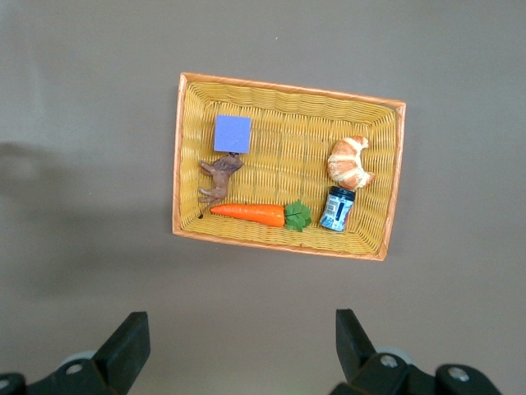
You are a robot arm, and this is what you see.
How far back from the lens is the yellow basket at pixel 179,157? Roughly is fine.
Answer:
Estimated at 54 centimeters.
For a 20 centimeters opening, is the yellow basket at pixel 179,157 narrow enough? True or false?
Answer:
False
